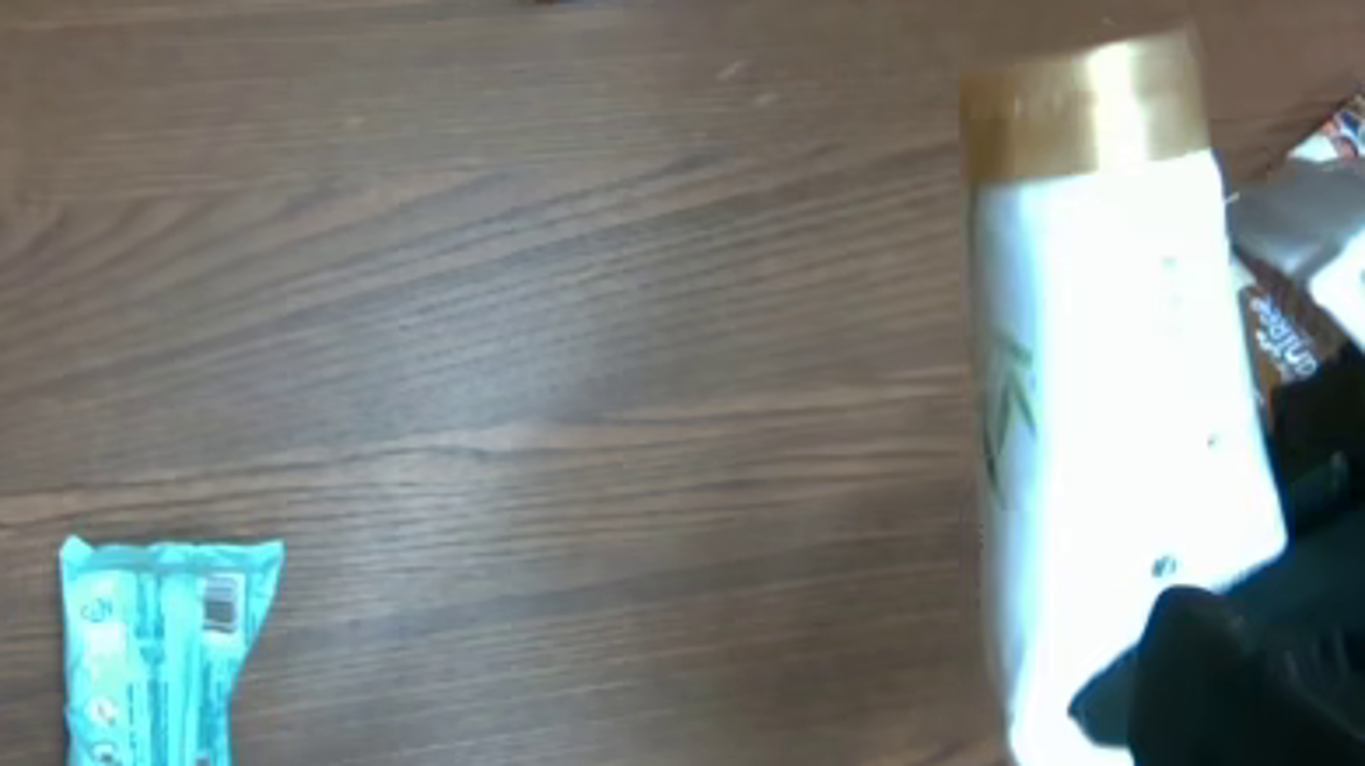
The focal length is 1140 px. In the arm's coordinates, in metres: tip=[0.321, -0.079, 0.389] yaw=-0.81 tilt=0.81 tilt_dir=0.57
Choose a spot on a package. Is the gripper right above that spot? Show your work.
Package: pixel (166, 606)
Where the gripper would land: (321, 642)
Offset right in the picture ≈ -0.061 m
Offset up in the picture ≈ 0.013 m
Picture right, in the arm's axes = (cos(yaw), sin(yaw)) = (cos(-0.81), sin(-0.81)) = (0.689, -0.724)
Picture up, in the arm's axes = (-sin(yaw), cos(yaw)) = (0.724, 0.689)
Move = offset right · picture right + offset up · picture up = -0.061 · (0.689, -0.724) + 0.013 · (0.724, 0.689) = (-0.033, 0.053) m
Target = tip + move = (0.321, -0.079) + (-0.033, 0.053) = (0.288, -0.026) m
Length of the move = √((-0.033)² + 0.053²) = 0.062 m
Lined up (within 0.02 m)? 0.062 ≥ 0.02, so no
